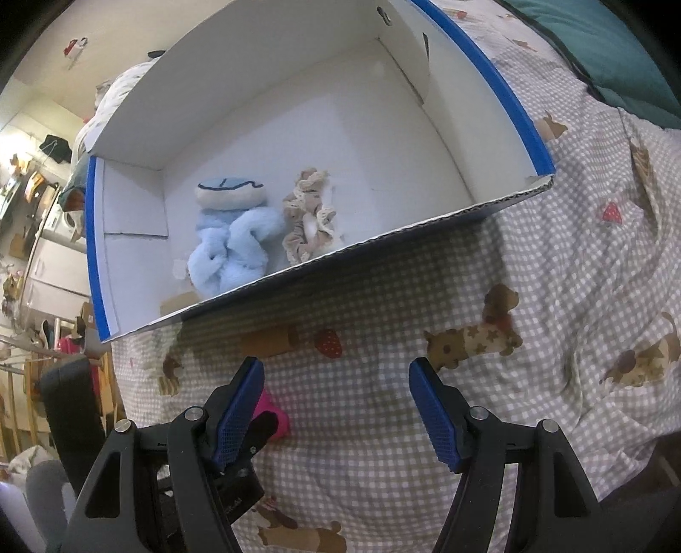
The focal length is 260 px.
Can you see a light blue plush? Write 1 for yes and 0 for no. 1
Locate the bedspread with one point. [553, 298]
